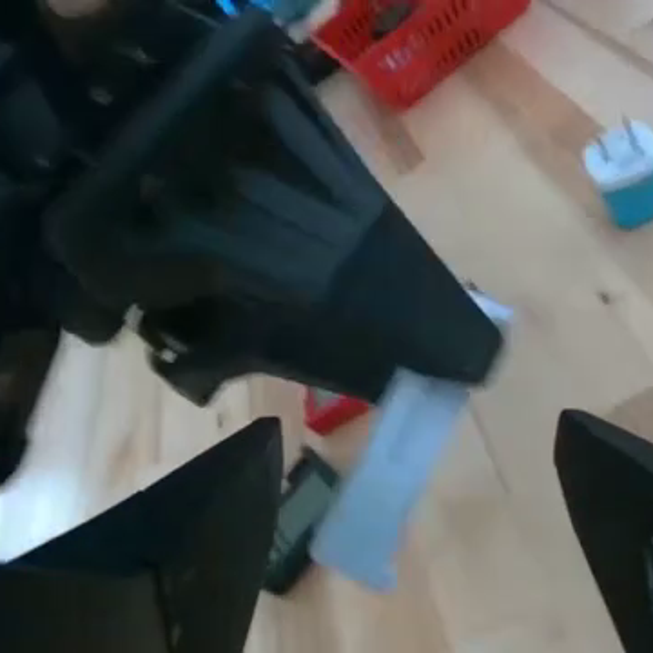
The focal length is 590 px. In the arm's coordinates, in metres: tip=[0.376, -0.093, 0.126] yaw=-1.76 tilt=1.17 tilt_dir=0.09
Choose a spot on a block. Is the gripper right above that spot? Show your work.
Block: at (396, 476)
Spot straight below the gripper: (624, 619)
Offset right in the image ≈ -0.015 m
Offset up in the image ≈ 0.001 m
Image right, in the arm's axes = (cos(yaw), sin(yaw)) = (cos(-1.76), sin(-1.76)) = (-0.188, -0.982)
Image up, in the arm's axes = (-sin(yaw), cos(yaw)) = (0.982, -0.188)
Move = offset right × image right + offset up × image up = -0.015 × (-0.188, -0.982) + 0.001 × (0.982, -0.188) = (0.004, 0.015) m
New position = tip + move = (0.376, -0.093) + (0.004, 0.015) = (0.380, -0.078) m
Distance to move = √(0.004² + 0.015²) = 0.016 m
Lined up (within 0.02 m)? 0.016 < 0.02, so yes
